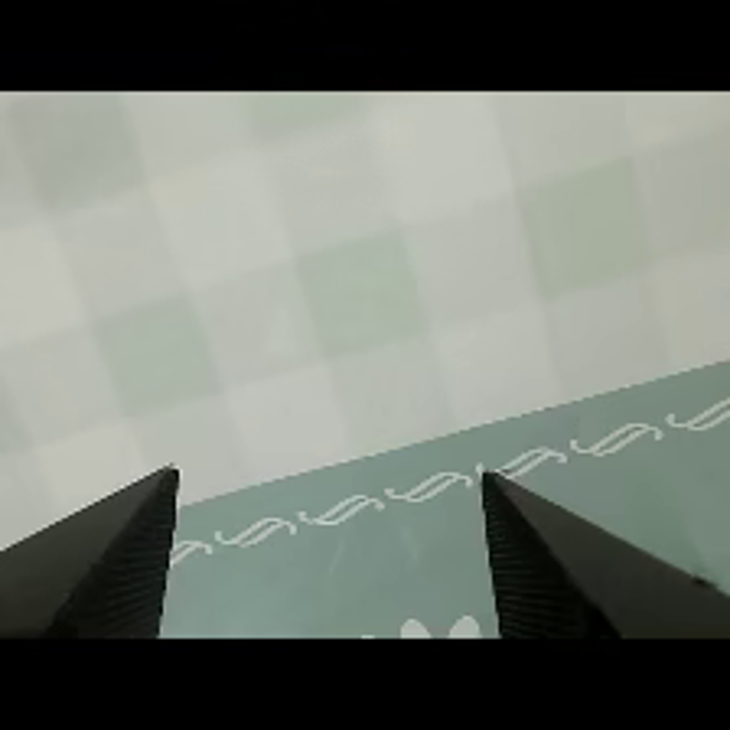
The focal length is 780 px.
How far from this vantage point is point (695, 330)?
26.6 cm

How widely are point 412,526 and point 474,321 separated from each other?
0.266 ft

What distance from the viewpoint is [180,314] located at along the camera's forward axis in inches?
10.86

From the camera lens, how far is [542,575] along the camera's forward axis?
9.4 cm

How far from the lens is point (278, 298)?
0.27 m

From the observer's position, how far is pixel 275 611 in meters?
0.31

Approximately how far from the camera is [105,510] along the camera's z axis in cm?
10.0

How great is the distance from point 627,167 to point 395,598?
0.577 feet

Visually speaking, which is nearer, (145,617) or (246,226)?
(145,617)

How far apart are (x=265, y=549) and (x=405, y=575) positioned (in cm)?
5.4

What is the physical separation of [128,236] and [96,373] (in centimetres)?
5.2

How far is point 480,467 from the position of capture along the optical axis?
286 millimetres

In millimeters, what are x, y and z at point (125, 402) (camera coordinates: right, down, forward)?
(-78, 9, 287)

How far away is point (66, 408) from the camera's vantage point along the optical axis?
0.949ft

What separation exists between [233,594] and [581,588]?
0.799 ft

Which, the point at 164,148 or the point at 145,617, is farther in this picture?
the point at 164,148

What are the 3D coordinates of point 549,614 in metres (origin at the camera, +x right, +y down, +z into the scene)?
(0.024, 0.028, 0.092)

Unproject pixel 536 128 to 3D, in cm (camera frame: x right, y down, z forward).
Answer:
(6.3, -8.0, 25.1)

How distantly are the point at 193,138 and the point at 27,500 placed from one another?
151 mm

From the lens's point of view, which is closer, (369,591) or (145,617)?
(145,617)

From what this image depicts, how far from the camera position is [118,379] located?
0.28m
